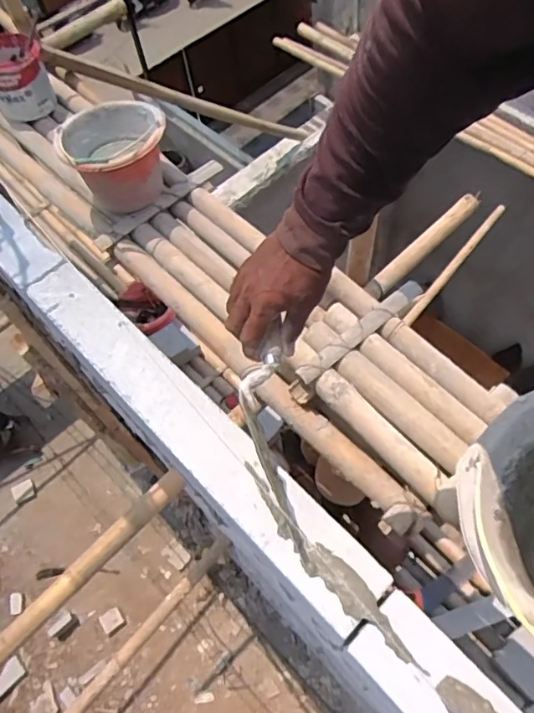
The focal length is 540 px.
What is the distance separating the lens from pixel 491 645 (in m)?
1.813

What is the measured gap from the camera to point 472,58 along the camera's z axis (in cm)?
33.4

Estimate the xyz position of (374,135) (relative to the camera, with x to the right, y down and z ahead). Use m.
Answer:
(0.085, -0.174, 0.409)

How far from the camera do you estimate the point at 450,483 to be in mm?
959

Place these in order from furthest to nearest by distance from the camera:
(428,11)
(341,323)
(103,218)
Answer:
(103,218), (341,323), (428,11)

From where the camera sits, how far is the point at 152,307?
258.9 cm

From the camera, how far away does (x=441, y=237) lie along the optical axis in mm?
1444

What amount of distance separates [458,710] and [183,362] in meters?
2.093

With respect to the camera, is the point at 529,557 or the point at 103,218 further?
the point at 103,218

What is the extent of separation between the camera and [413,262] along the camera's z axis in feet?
4.604

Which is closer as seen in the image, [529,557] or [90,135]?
[529,557]

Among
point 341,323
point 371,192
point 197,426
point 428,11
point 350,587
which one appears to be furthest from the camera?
point 341,323

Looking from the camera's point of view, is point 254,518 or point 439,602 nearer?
point 254,518

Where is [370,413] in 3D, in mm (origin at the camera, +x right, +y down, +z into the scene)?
(205, 110, 1058)

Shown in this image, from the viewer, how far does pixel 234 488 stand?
23.48 inches

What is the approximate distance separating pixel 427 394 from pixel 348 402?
162 mm

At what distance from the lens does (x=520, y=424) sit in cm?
60.8

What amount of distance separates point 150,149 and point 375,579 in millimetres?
1118

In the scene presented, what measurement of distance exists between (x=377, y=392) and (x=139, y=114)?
978mm

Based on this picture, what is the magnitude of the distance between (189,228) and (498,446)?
1.047 meters

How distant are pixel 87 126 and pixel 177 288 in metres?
0.501

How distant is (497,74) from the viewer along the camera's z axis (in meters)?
0.344

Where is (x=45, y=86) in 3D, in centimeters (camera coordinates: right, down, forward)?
(-66.1, -81.0, 158.8)
